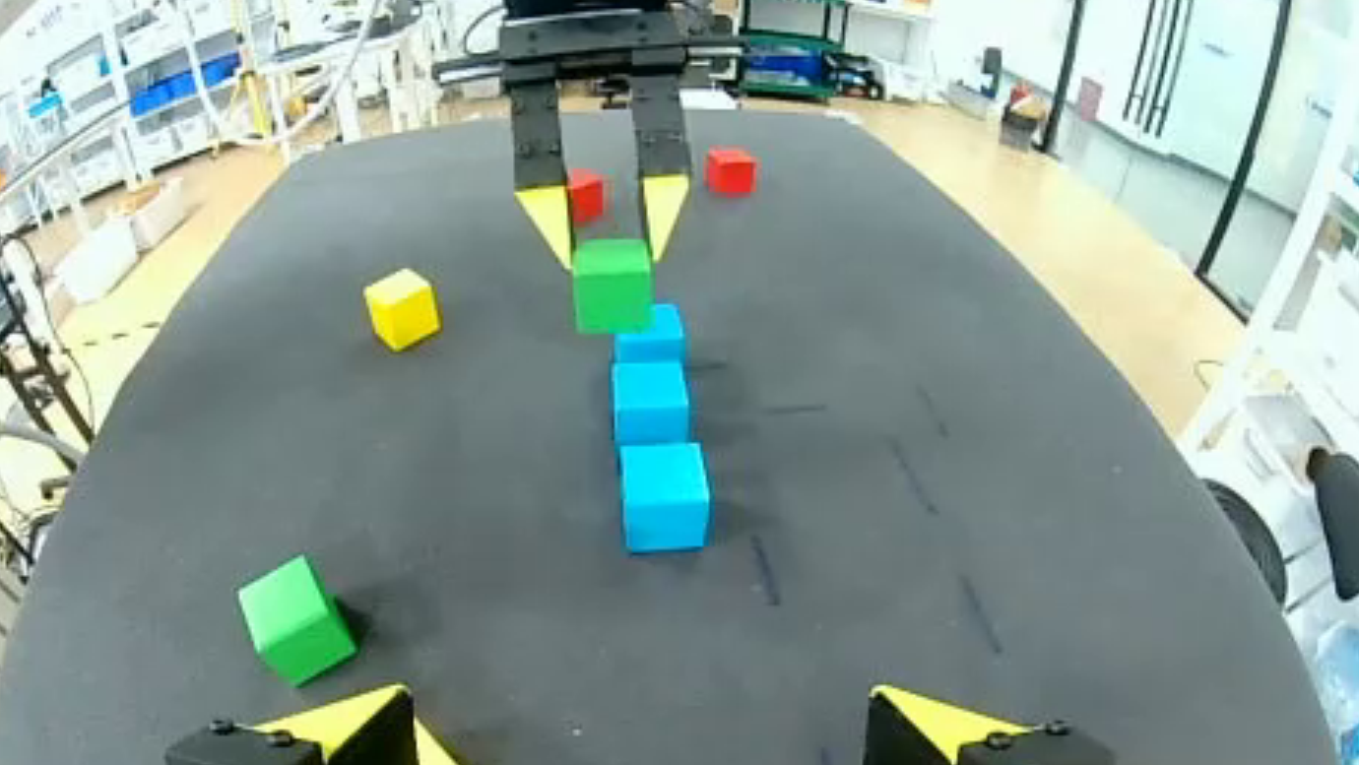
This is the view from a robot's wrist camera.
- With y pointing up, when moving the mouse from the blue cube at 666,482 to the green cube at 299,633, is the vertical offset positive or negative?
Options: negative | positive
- negative
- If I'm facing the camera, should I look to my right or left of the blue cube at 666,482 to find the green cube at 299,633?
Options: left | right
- right
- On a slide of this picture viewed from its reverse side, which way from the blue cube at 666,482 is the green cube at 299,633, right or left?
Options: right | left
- right
